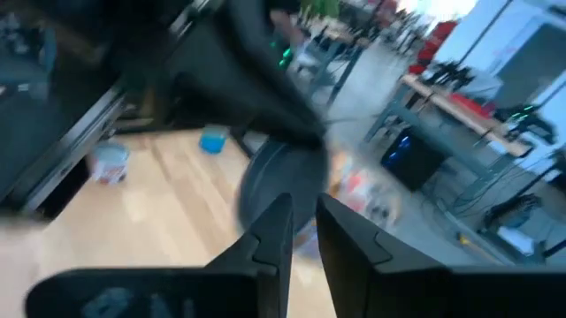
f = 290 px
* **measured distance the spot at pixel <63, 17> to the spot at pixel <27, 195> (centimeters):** 6.1
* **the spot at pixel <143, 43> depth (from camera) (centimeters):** 10.2
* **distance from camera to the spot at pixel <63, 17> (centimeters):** 9.4
